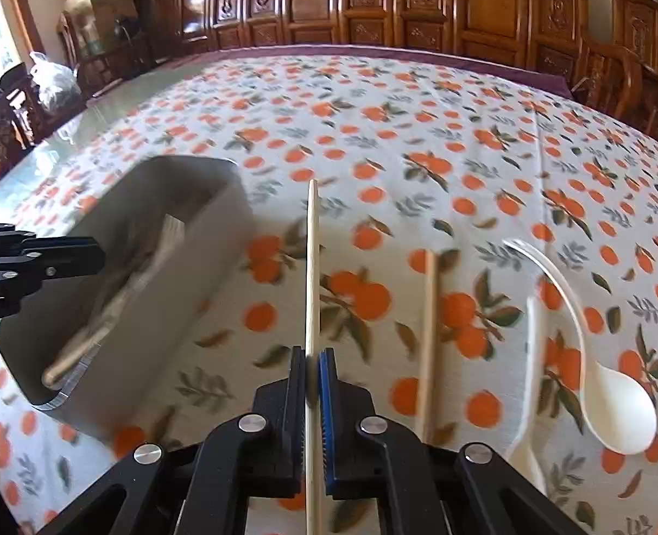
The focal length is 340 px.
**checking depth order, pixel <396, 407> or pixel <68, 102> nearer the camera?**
pixel <396, 407>

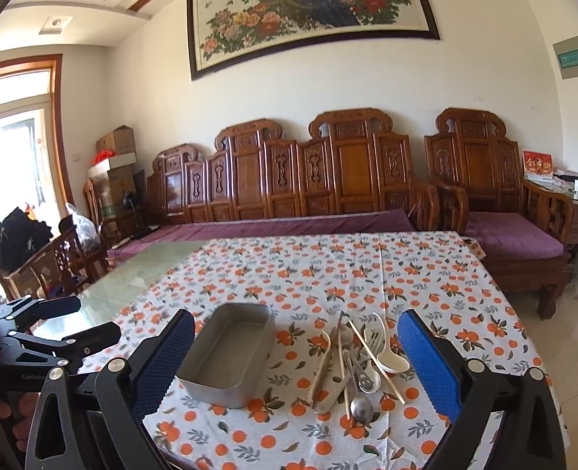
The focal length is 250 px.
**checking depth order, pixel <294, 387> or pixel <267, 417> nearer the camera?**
pixel <267, 417>

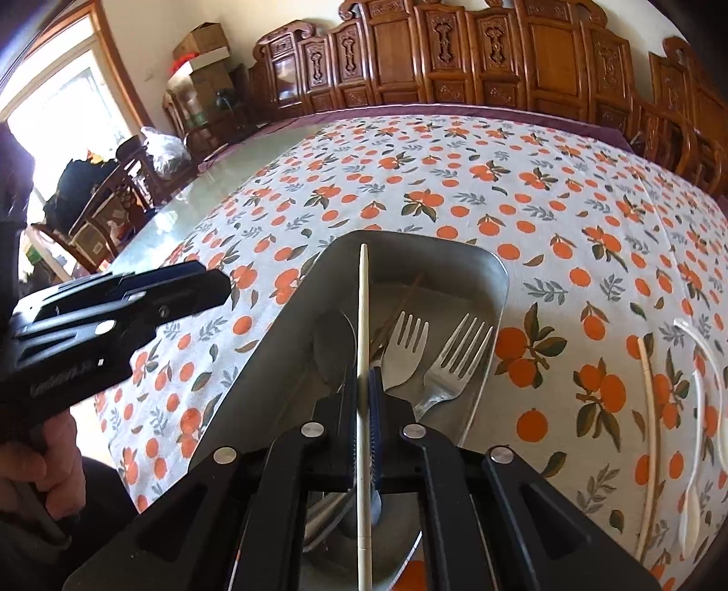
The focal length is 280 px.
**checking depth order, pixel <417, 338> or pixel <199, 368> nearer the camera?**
pixel <417, 338>

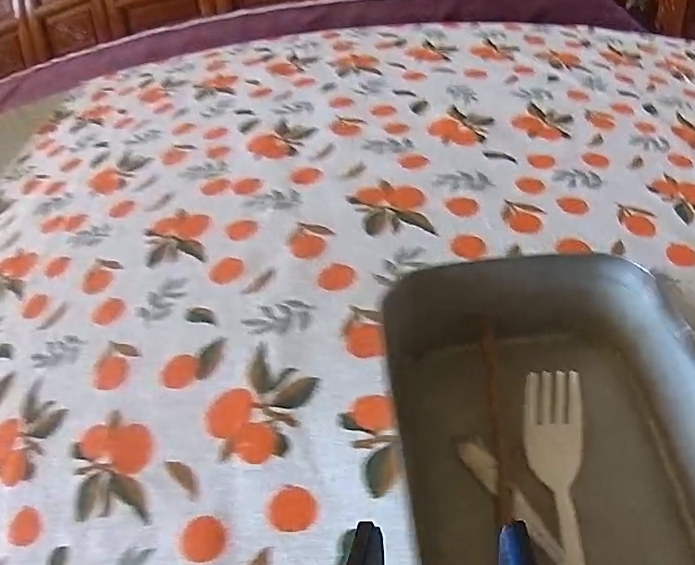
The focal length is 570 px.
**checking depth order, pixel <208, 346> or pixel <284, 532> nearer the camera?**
pixel <284, 532>

